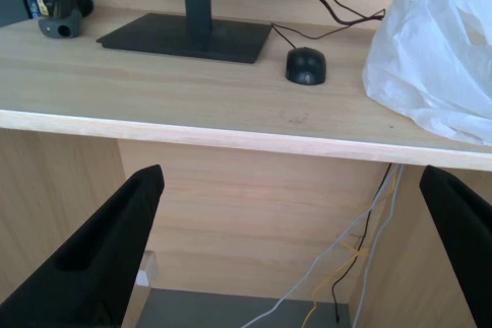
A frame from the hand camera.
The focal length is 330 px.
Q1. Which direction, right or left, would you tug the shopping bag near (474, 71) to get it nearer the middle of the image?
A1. left

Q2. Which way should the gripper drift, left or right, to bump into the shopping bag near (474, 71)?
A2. right

